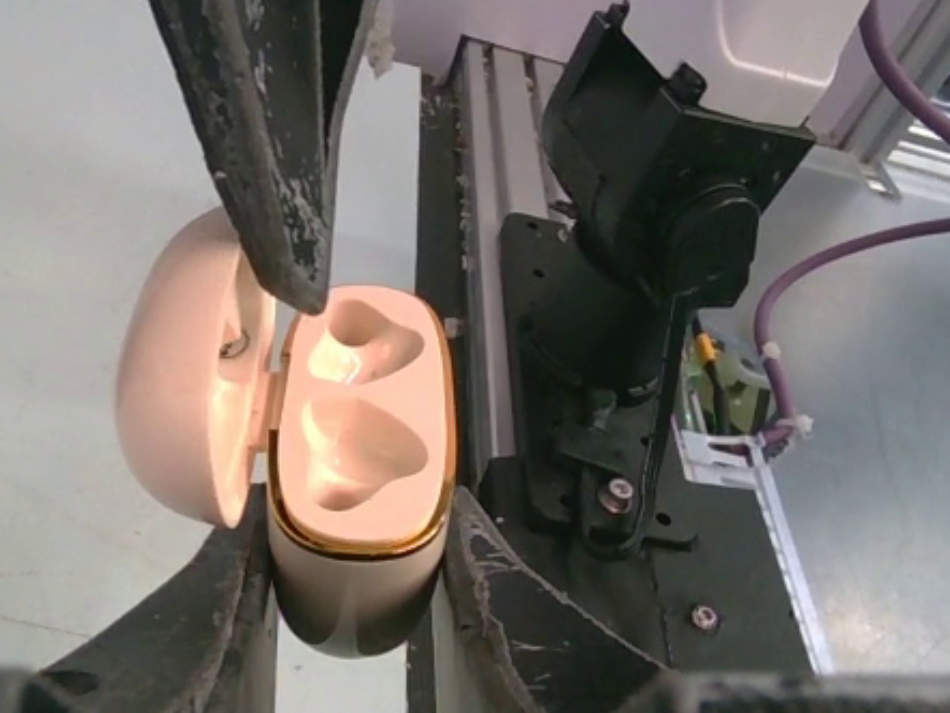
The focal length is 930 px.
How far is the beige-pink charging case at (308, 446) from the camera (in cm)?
10.6
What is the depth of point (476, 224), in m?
0.49
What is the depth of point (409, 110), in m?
0.56
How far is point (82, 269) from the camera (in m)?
0.39
